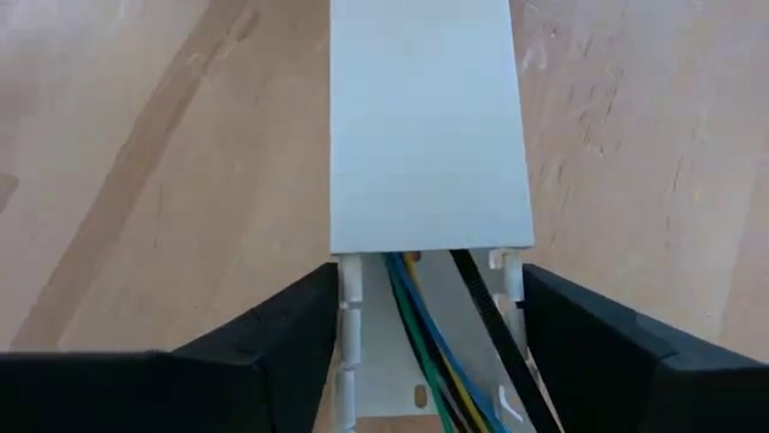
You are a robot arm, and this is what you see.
The gap from the gripper tips to the flat cover at (x=427, y=120) is around 4.6 centimeters.
